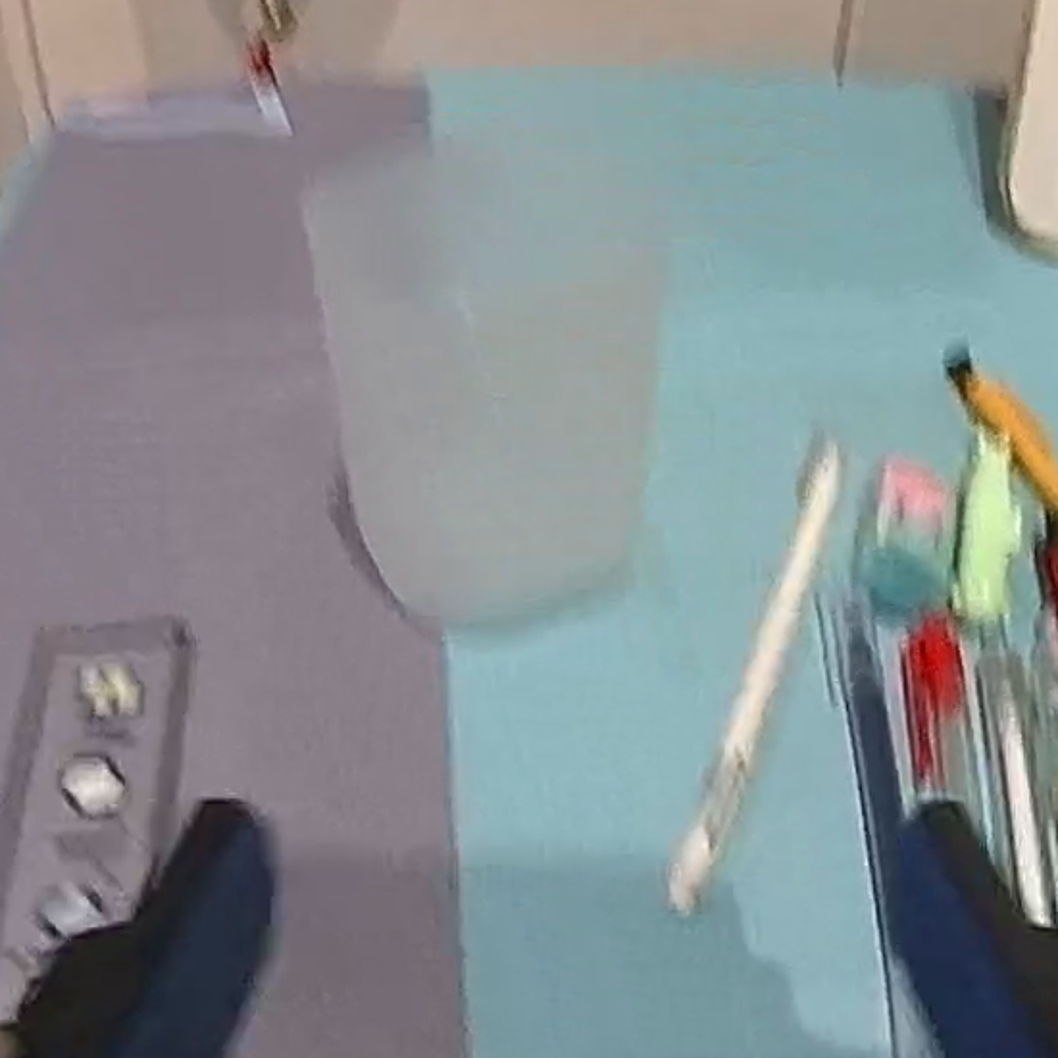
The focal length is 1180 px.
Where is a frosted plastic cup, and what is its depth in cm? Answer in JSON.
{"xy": [493, 458], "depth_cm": 23.8}
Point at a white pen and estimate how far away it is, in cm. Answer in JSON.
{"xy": [695, 858], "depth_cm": 23.6}
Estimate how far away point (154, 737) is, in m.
0.253
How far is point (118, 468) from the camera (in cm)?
31.3
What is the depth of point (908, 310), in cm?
38.1
